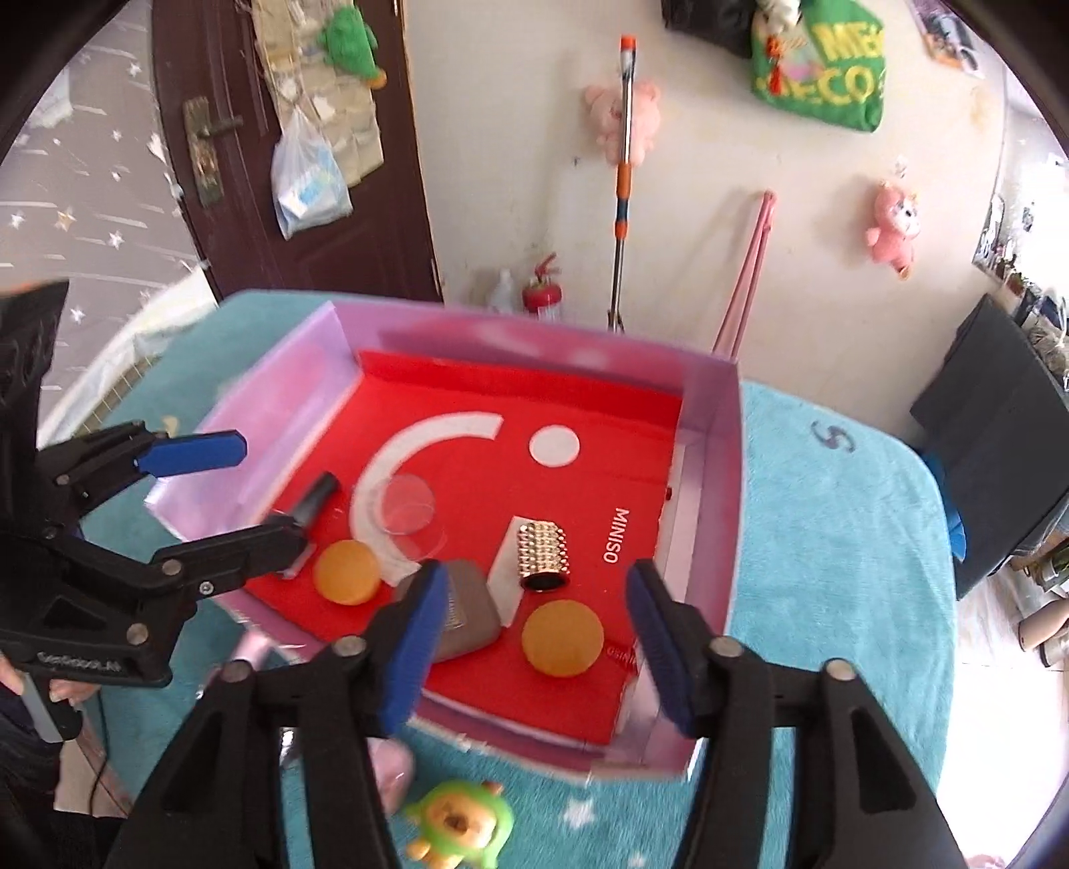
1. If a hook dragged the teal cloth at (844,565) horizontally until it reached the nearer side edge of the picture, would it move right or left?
right
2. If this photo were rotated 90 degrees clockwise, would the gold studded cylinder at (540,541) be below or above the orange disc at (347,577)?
below
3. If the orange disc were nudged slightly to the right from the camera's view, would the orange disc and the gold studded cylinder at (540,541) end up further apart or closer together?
closer together
